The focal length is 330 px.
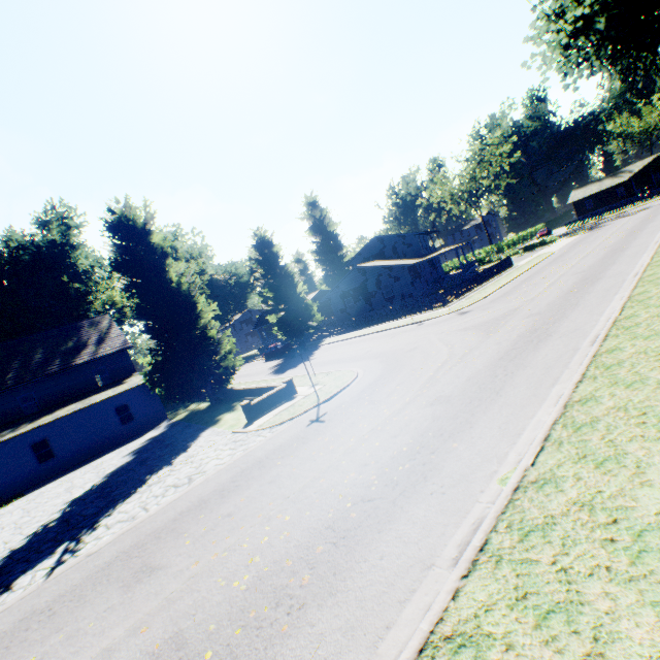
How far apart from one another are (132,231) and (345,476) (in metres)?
23.0

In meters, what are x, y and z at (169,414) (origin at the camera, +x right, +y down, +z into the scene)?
(-14.18, 7.43, 29.17)

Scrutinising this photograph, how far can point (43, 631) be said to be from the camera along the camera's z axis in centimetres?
640

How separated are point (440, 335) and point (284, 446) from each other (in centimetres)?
1059

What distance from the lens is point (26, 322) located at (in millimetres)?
31875

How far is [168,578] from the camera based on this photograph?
6.53m

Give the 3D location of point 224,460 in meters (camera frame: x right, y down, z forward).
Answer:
(-3.78, 4.66, 11.79)

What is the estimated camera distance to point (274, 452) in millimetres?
10734

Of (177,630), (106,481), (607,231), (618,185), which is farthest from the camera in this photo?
(618,185)

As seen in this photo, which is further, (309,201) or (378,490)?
(309,201)

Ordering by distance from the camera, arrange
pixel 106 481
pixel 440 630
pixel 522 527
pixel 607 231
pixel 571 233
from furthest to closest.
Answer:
pixel 571 233
pixel 607 231
pixel 106 481
pixel 522 527
pixel 440 630

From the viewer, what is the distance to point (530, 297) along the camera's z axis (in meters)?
18.1

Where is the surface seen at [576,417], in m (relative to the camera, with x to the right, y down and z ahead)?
(4.69, 1.66, 6.27)

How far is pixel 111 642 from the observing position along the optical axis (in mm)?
5441

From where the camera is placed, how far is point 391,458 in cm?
762

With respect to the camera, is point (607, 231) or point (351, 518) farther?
point (607, 231)

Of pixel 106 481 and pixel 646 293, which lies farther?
pixel 106 481

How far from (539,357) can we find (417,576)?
25.9 ft

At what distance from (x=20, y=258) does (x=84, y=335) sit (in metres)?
19.5

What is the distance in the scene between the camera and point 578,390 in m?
7.15

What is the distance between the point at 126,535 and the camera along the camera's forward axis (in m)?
9.05

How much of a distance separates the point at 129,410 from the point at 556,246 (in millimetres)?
46368

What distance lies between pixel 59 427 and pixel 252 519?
2307cm
